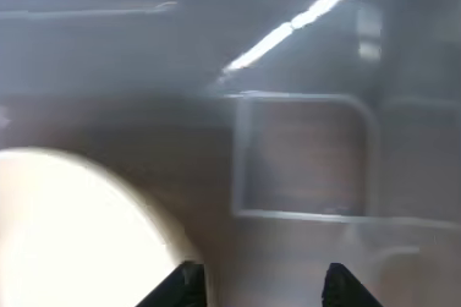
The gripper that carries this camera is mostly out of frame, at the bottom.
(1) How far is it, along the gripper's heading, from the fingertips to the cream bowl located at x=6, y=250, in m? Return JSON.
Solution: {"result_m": 0.109}
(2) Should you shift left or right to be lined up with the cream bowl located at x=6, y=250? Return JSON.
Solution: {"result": "left"}
